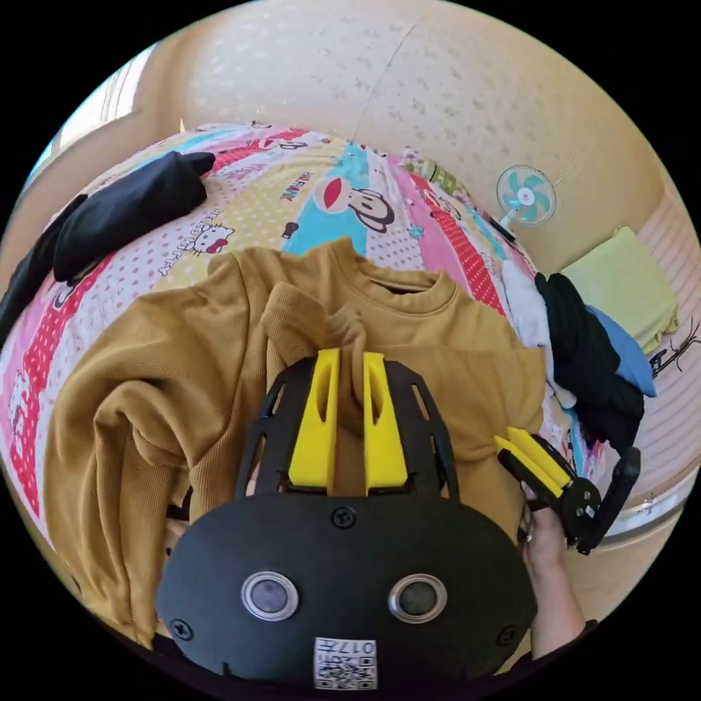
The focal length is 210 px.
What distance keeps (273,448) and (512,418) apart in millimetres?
289

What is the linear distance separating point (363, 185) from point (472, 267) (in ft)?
1.089

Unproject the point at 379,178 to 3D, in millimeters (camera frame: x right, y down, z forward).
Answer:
(80, -573, 509)

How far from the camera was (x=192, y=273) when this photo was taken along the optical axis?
0.160m

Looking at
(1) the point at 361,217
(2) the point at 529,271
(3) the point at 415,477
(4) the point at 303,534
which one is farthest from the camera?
(2) the point at 529,271

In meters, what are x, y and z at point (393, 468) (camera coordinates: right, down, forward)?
(0.013, 0.038, 0.065)

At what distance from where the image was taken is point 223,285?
0.475 ft

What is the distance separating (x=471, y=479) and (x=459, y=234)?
61.8 centimetres

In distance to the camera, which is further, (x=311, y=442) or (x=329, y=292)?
(x=329, y=292)

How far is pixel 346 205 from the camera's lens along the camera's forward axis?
32.0 cm

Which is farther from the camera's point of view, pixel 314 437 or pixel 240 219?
pixel 240 219

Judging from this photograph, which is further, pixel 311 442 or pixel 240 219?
pixel 240 219

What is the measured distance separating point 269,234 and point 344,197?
21.2 centimetres

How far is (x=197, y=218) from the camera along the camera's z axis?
0.191m

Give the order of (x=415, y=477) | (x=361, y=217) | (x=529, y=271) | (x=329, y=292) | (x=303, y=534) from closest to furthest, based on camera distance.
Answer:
1. (x=303, y=534)
2. (x=415, y=477)
3. (x=329, y=292)
4. (x=361, y=217)
5. (x=529, y=271)

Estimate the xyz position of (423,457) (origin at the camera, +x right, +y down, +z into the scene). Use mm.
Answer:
(25, 36, 68)

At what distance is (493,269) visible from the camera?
0.459 metres

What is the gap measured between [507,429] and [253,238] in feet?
1.319

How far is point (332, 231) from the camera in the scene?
10.64 inches

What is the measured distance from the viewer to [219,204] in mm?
216

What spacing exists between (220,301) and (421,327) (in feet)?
0.692

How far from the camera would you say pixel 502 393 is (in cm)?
22.7

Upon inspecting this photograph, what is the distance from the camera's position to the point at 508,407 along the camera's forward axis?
0.225 m
